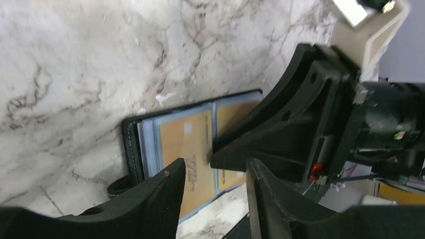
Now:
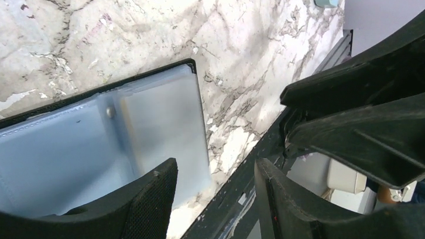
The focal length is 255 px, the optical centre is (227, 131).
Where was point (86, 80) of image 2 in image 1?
[202, 90]
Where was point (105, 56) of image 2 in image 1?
[213, 77]
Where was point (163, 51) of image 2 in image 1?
[244, 78]
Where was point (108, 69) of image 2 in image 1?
[213, 85]
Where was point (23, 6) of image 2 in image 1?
[184, 44]
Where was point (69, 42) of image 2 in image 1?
[198, 66]
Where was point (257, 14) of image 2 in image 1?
hidden
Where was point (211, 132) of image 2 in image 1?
hidden
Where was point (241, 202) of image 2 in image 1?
hidden
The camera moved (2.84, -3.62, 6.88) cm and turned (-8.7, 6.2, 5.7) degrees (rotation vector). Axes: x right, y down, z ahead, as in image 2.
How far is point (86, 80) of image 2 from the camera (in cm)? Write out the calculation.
Same point in image 1: (202, 90)
Lens distortion: small
Corrected for the turn = (202, 90) rotated by (8.7, -6.2, -5.7) degrees = (166, 52)
Shift in x = 166 - 86 = 80 px
Pixels from centre = 166 - 227 = -61 px
Depth = (focal length * move right - pixels from centre * move ahead) / shift = (255 * 2.84 - (-61) * 6.88) / 80 = (724.2 - (-419.68)) / 80 = 1143.88 / 80 = 14.3 cm
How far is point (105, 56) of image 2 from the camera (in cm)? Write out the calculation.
Same point in image 1: (213, 77)
Lens distortion: small
Corrected for the turn = (213, 77) rotated by (8.7, -6.2, -5.7) degrees = (176, 37)
Shift in x = 176 - 105 = 71 px
Pixels from centre = 176 - 227 = -51 px
Depth = (focal length * move right - pixels from centre * move ahead) / shift = (255 * 2.84 - (-51) * 6.88) / 71 = (724.2 - (-350.88)) / 71 = 1075.08 / 71 = 15.1 cm
